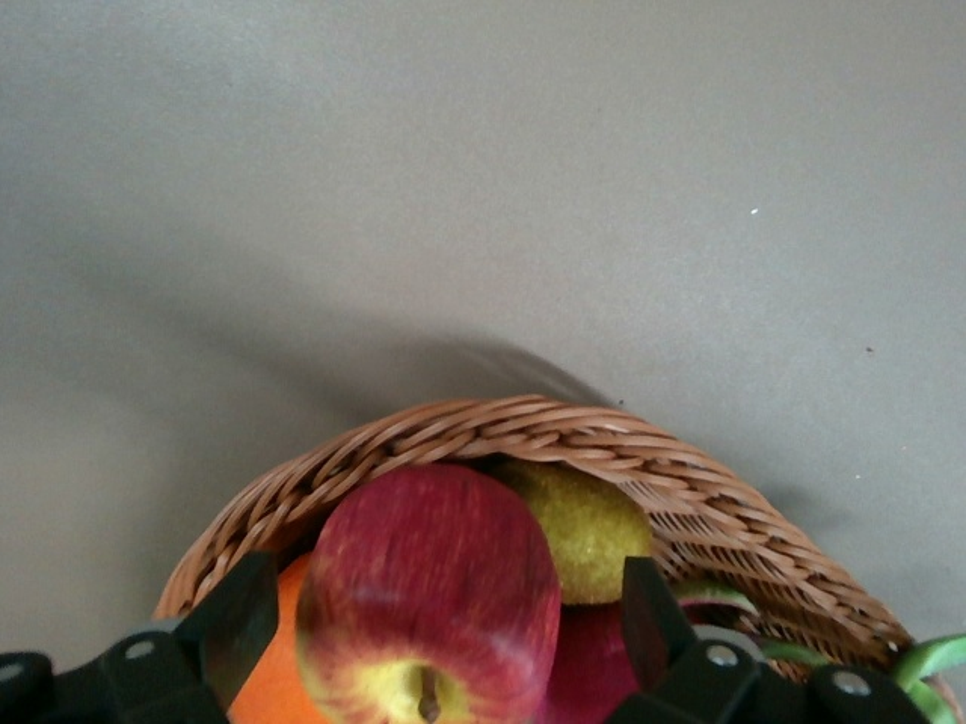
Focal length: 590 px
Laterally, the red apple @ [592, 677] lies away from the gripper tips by 1.7 in right.
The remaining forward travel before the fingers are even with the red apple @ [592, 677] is 0.7 in.
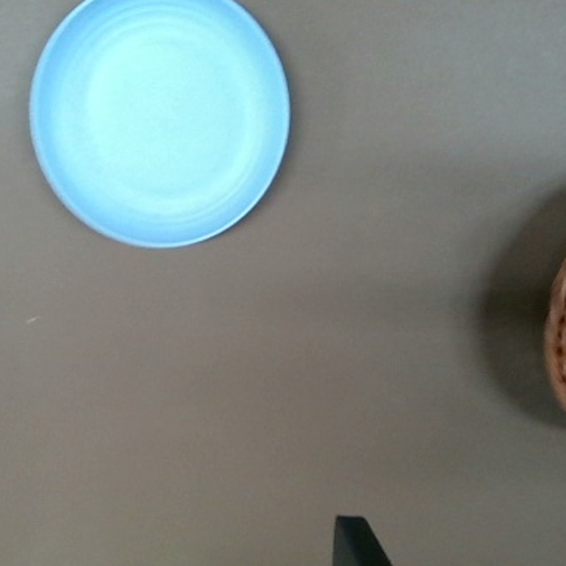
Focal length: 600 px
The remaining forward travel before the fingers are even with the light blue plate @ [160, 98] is 13.0 in.
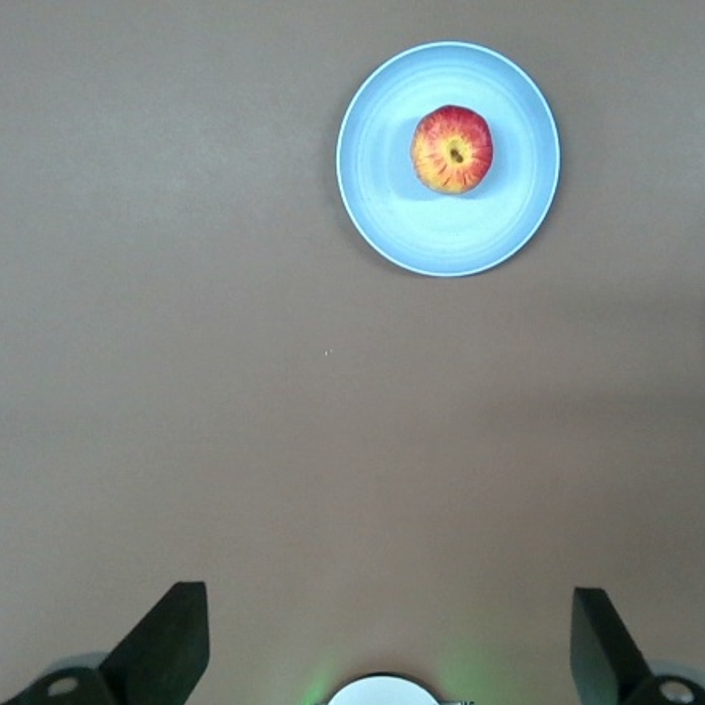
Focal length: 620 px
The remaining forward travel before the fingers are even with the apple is 14.4 in.
